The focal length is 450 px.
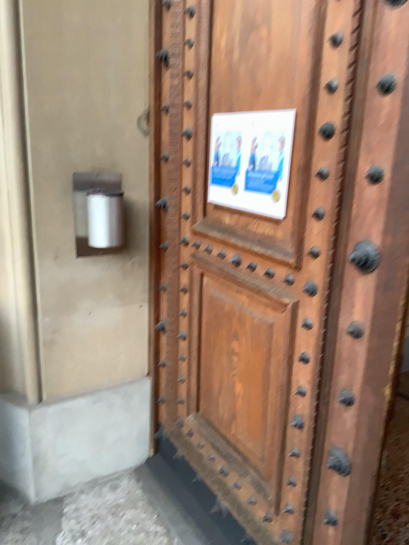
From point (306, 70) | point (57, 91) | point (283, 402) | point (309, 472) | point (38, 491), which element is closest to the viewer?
point (306, 70)

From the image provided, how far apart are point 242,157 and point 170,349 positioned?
3.11 ft

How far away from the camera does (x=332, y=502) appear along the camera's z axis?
1242 millimetres

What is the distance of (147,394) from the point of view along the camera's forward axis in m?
2.23

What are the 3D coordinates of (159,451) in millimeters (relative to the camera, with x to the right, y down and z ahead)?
(-217, 915, 2240)

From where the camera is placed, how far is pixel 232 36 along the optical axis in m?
1.46

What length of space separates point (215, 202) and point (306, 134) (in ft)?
1.68

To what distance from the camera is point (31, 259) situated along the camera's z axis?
1.82 metres

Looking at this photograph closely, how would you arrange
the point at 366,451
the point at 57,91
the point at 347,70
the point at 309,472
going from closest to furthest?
the point at 347,70
the point at 366,451
the point at 309,472
the point at 57,91

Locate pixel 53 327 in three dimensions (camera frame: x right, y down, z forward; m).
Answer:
(-0.64, 0.26, 1.93)

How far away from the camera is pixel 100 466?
2.19 meters

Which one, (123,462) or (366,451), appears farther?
(123,462)

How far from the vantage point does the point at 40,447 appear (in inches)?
78.7

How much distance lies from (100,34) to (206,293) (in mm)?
1082

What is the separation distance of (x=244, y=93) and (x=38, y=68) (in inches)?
31.3

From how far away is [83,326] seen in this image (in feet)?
6.57

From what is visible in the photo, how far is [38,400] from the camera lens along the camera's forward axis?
1.97m

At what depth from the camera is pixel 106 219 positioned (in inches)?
69.6

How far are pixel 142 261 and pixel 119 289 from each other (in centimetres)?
16

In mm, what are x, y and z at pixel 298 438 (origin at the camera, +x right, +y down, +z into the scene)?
(281, 512, 1345)

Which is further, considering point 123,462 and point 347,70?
point 123,462

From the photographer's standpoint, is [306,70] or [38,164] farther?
[38,164]

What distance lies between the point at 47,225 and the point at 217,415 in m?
1.02
